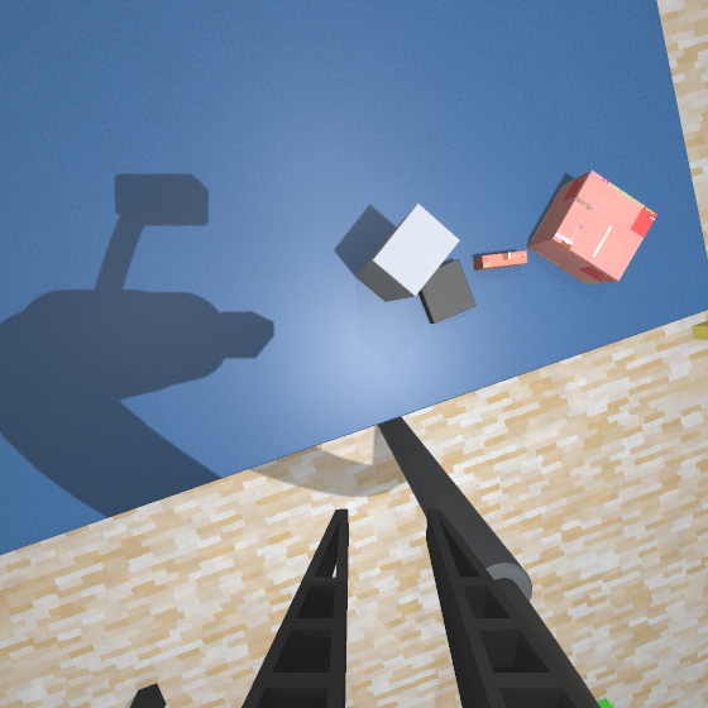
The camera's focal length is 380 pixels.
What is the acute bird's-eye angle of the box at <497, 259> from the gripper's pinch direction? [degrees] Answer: 7
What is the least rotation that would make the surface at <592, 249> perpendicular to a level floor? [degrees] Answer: 90
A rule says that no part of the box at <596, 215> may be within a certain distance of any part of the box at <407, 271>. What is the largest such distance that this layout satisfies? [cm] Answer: 15.1
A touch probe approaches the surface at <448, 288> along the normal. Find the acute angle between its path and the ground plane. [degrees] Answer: 90
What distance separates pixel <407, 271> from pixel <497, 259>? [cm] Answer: 19.5
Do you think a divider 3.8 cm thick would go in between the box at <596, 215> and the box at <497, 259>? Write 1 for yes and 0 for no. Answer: 0
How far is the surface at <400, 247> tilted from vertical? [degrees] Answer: 90
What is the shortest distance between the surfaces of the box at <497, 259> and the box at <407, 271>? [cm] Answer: 7.6
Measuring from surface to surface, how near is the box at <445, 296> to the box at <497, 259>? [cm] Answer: 2.2
